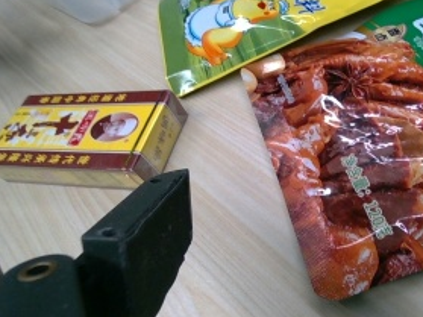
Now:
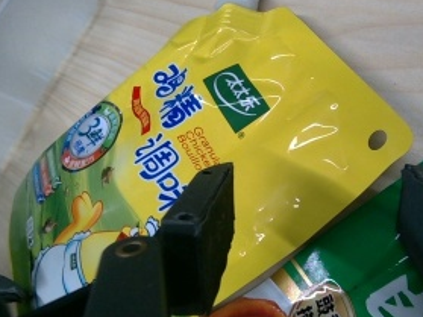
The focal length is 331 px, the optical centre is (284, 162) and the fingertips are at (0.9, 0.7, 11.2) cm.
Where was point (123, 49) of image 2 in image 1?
out of view
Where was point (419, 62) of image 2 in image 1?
out of view
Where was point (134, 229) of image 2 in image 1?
[270, 1]
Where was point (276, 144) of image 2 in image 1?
out of view
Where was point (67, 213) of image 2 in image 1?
out of view
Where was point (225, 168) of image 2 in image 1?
out of view
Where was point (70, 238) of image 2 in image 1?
[224, 0]
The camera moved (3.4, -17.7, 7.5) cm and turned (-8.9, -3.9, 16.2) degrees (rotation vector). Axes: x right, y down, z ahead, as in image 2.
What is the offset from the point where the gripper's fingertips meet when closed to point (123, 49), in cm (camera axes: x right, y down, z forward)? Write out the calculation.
Same point in image 1: out of view, so can't triangulate
Depth by eye ≈ 23.0 cm
Right of the camera = (x − centre x) × depth / focal length = (123 − 284) × 23.0 / 331 = -11.2 cm
Down from the camera = (y − centre y) × depth / focal length = (49 − 162) × 23.0 / 331 = -7.9 cm
From the fingertips = (right, down, depth) − fingertips = (-11.2, -7.9, 23.0) − (0.9, 0.7, 11.2) = (-12.1, -8.6, 11.8) cm
Between the fingers? no
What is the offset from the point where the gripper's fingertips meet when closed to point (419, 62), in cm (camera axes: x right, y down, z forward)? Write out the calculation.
Same point in image 1: out of view, so can't triangulate
Depth by eye ≈ 13.4 cm
Right of the camera = (x − centre x) × depth / focal length = (419 − 284) × 13.4 / 331 = 5.5 cm
Down from the camera = (y − centre y) × depth / focal length = (62 − 162) × 13.4 / 331 = -4.0 cm
From the fingertips = (right, down, depth) − fingertips = (5.5, -4.0, 13.4) − (0.9, 0.7, 11.2) = (4.6, -4.7, 2.2) cm
Between the fingers? no
